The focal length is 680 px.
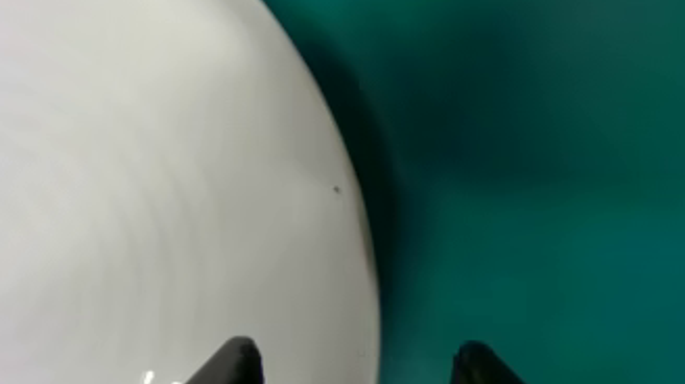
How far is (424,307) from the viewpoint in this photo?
0.482ft

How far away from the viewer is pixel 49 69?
14.9 cm

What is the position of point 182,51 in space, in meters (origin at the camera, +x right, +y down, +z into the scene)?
(-0.034, -0.030, 0.141)

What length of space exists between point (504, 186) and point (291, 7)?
5.8cm

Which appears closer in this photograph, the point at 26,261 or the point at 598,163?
the point at 598,163

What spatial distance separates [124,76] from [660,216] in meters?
0.115

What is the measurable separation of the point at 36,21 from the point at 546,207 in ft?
0.382

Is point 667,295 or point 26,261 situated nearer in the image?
point 667,295

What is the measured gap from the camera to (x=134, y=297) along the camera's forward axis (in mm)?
154

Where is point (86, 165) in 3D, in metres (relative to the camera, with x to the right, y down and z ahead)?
(-0.057, -0.006, 0.152)

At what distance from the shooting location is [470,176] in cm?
14.0

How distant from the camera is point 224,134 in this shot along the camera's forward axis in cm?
14.3

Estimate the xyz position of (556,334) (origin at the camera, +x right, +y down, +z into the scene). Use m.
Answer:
(0.044, 0.029, 0.143)

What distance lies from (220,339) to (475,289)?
5.6 cm

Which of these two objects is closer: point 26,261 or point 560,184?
point 560,184

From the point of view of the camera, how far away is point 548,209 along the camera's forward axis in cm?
13.8

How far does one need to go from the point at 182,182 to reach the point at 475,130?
0.063 meters

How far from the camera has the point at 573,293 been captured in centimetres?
14.0

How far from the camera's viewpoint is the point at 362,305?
142 millimetres

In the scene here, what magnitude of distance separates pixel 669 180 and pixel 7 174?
0.143 meters

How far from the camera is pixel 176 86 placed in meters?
0.143
